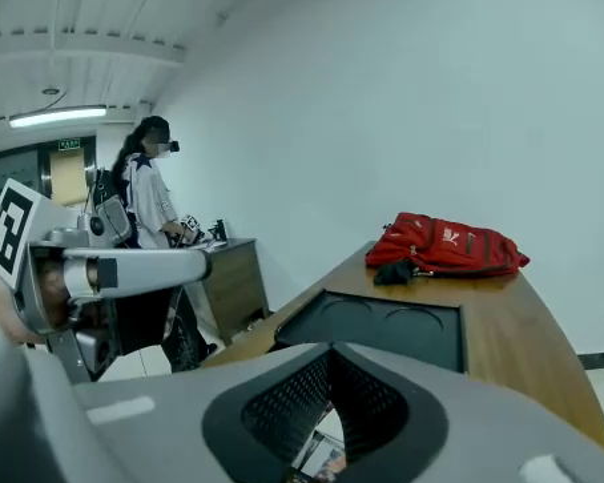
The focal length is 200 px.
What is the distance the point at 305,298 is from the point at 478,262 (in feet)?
1.620

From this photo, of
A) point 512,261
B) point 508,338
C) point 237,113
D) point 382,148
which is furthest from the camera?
point 237,113

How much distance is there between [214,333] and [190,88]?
224.3cm

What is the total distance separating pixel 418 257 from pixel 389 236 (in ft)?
0.442

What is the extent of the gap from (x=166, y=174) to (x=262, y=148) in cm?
183.1

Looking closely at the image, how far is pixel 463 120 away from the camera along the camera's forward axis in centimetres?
58.4

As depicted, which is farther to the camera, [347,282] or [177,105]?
[177,105]

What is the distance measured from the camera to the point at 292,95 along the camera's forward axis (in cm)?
103.4

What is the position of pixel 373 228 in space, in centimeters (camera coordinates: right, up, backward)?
(34.8, 6.8, -94.6)

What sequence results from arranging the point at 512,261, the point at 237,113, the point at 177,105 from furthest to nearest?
1. the point at 177,105
2. the point at 237,113
3. the point at 512,261

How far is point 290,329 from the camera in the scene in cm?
27.7

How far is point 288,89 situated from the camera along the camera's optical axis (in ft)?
3.415

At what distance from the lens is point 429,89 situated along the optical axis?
2.070ft

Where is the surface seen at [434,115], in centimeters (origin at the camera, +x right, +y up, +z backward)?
(52.7, 53.9, -65.0)

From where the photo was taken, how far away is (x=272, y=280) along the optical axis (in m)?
1.531

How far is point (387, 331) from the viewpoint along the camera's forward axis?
230 mm

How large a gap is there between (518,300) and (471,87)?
0.825 metres

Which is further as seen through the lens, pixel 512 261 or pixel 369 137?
pixel 369 137

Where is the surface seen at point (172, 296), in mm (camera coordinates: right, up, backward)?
(-112, -45, -158)

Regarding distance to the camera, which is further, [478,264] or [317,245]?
[317,245]

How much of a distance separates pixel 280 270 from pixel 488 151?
4.528 ft

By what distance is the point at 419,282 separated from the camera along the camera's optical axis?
467 mm

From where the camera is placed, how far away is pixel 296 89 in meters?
1.010
